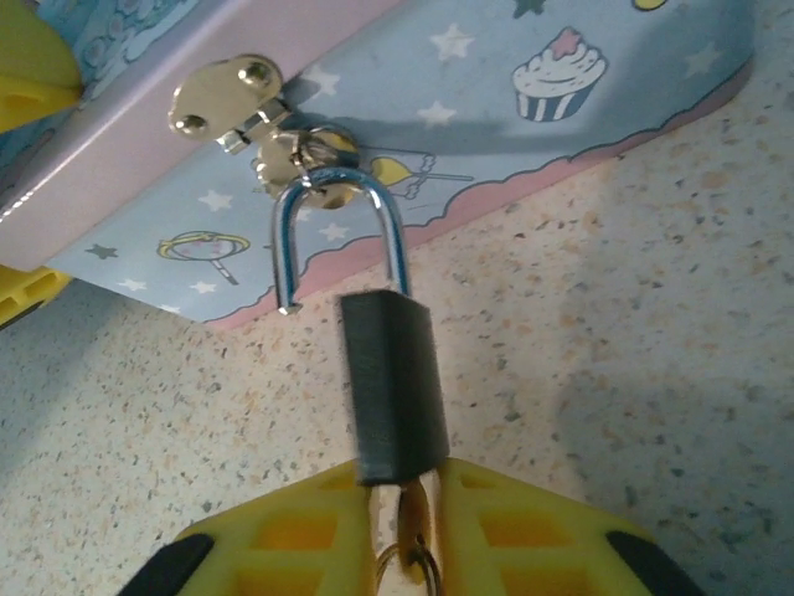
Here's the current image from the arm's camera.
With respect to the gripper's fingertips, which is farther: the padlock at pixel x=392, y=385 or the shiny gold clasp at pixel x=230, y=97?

the shiny gold clasp

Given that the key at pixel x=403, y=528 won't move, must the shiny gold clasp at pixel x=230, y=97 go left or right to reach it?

right

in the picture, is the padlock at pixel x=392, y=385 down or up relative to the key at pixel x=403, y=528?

up

